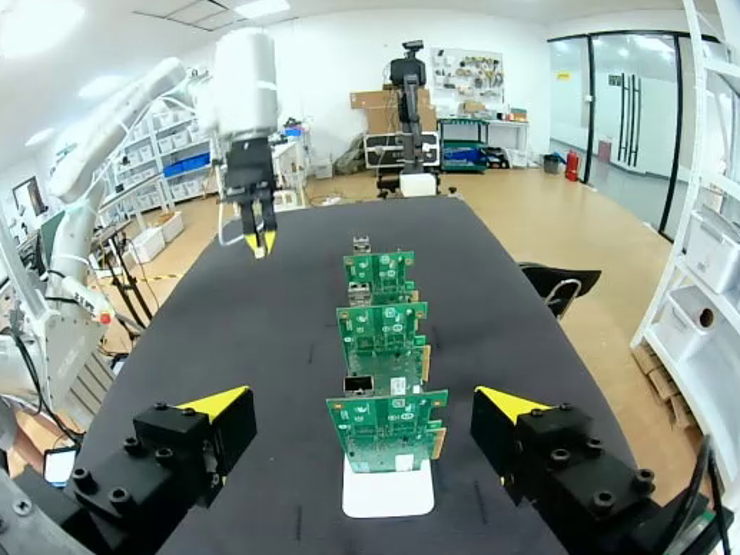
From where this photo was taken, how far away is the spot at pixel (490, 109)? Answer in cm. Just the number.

368

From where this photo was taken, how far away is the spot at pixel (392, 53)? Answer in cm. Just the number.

327

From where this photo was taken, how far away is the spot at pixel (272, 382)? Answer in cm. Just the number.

34

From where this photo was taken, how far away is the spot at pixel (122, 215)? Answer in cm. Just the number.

404

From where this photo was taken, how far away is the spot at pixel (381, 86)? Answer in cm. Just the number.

352

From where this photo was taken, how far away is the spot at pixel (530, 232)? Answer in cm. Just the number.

225

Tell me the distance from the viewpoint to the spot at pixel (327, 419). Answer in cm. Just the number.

29

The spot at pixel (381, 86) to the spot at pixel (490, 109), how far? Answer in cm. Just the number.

160

